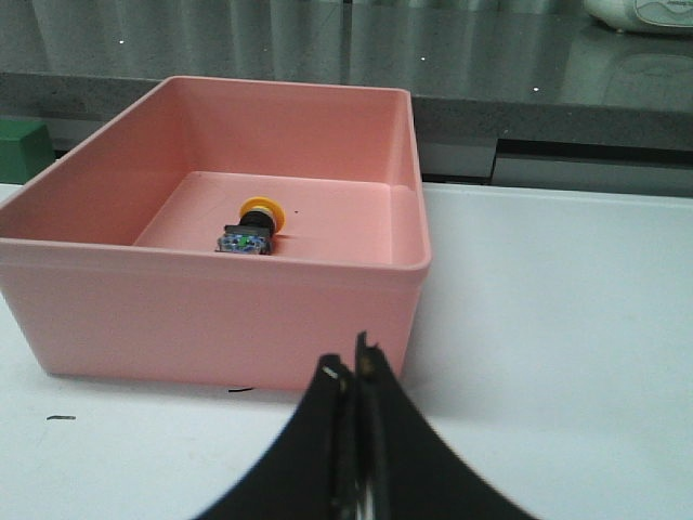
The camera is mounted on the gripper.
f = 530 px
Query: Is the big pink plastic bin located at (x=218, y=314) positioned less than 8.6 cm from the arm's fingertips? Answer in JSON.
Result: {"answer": false}
